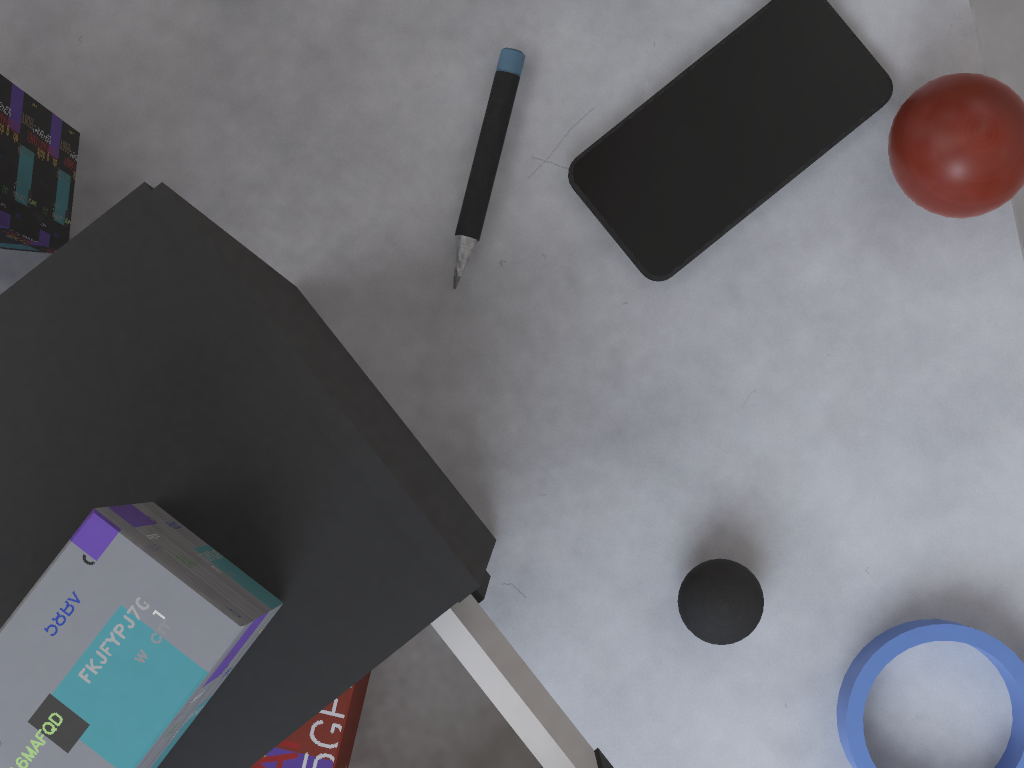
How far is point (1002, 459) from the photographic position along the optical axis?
30.83 inches

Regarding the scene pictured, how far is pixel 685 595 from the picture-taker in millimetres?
752

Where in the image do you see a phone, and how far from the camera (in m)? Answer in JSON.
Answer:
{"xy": [729, 133], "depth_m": 0.783}

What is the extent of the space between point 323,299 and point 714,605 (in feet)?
0.774

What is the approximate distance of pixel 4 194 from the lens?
2.266 ft

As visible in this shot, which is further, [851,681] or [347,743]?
[851,681]

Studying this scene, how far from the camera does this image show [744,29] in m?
0.786

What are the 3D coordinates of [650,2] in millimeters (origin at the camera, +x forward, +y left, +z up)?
(795, -67, 186)

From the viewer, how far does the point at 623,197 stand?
78.2cm

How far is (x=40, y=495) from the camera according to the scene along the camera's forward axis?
0.490 m

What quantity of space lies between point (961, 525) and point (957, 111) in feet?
0.647

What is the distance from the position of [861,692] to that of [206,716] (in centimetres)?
37.0

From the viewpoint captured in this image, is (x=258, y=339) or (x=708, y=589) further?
(x=708, y=589)

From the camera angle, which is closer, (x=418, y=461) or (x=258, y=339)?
(x=258, y=339)

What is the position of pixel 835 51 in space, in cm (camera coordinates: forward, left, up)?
(78.5, -15.5, 16.0)

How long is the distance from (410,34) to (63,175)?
0.587 feet

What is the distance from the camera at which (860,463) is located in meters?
0.784

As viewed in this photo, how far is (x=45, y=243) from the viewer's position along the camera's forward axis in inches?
29.69
